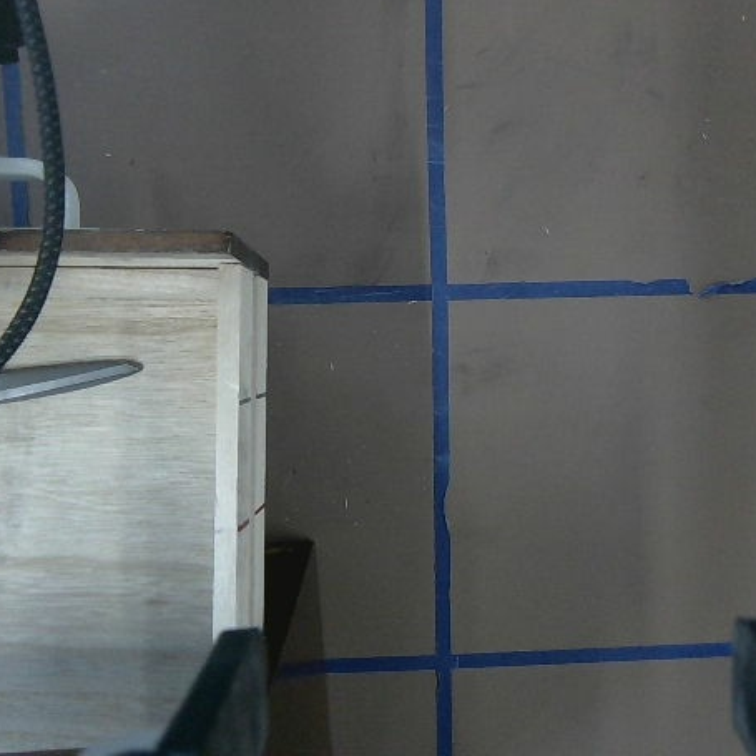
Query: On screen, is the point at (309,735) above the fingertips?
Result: No
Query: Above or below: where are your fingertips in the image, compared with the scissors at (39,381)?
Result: Below
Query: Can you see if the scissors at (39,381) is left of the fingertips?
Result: Yes
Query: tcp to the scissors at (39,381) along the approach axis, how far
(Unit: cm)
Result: 19.4 cm
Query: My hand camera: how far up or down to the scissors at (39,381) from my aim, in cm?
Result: 2.8 cm up
